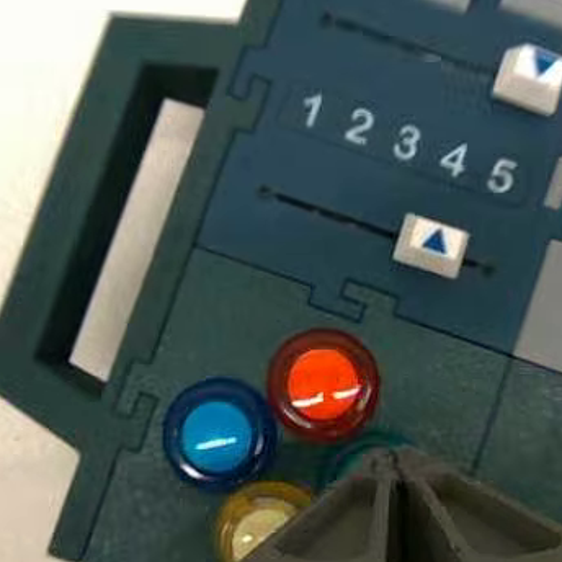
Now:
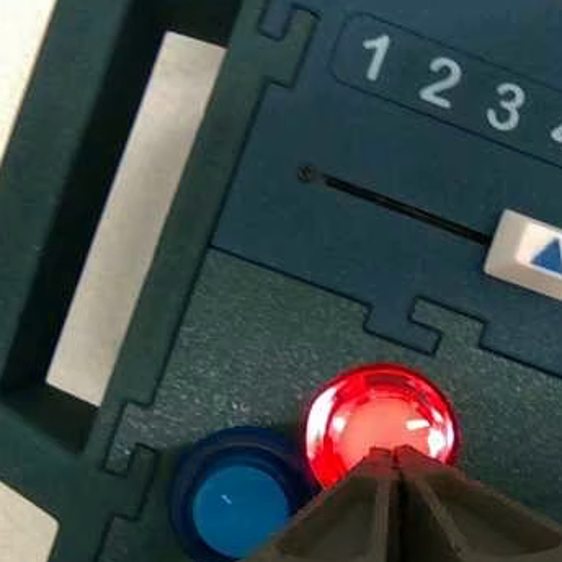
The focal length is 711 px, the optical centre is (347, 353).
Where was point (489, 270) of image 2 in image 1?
[396, 257]
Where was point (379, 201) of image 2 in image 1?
[317, 211]
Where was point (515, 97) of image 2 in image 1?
[413, 135]
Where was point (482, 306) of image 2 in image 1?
[394, 285]
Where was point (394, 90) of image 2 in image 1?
[326, 133]
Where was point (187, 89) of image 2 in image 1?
[178, 147]
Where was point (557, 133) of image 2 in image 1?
[445, 160]
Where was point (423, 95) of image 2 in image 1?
[347, 136]
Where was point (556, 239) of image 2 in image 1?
[440, 228]
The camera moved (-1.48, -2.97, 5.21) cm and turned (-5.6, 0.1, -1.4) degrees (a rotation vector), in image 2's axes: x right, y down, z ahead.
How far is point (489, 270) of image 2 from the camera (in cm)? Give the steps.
Match in image 1: (396, 257)
Lens distortion: small
Without the rotation = (396, 257) rotated by (5.6, -0.1, 1.4) degrees = (399, 186)
Shift in x = 399 - 489 = -90 px
Pixels from centre = 399 - 347 = 52 px
Depth = (focal length * move right - pixels from centre * move ahead) / shift = (711 * (-1.48) - 52 * 5.21) / (-90) = (-1052.28 - 270.92) / (-90) = -1323.2 / (-90) = 14.7 cm
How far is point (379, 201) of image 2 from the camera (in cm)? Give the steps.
Match in image 1: (317, 211)
Lens distortion: small
Without the rotation = (317, 211) rotated by (5.6, -0.1, 1.4) degrees = (319, 136)
Shift in y = 136 - 201 = -65 px
Pixels from centre = 136 - 353 = -217 px
Depth = (focal length * move down - pixels from centre * move ahead) / shift = (711 * (-2.97) - (-217) * 5.21) / (-65) = (-2111.67 - (-1130.57)) / (-65) = -981.1 / (-65) = 15.1 cm
